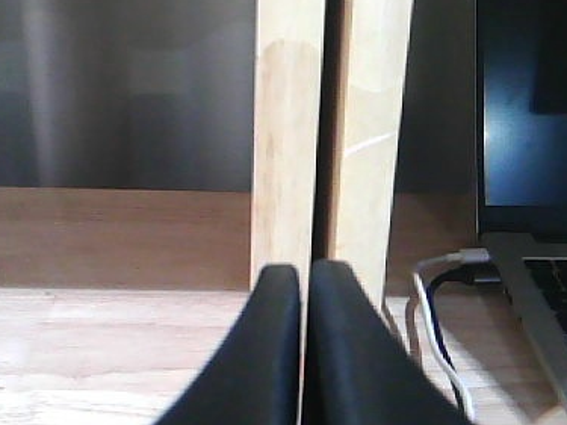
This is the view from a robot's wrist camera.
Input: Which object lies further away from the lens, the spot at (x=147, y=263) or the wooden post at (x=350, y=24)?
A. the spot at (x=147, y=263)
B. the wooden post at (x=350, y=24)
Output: A
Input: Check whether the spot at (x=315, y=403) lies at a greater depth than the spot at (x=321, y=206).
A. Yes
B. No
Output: B
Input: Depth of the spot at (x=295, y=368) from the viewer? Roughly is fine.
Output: 4 in
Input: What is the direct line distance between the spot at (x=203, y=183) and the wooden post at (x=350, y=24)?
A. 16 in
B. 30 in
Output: A
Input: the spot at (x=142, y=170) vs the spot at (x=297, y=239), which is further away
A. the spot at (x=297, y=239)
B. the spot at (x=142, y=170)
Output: B
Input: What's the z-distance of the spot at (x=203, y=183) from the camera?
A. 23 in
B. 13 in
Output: A
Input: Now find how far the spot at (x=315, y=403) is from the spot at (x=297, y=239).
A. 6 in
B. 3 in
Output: A
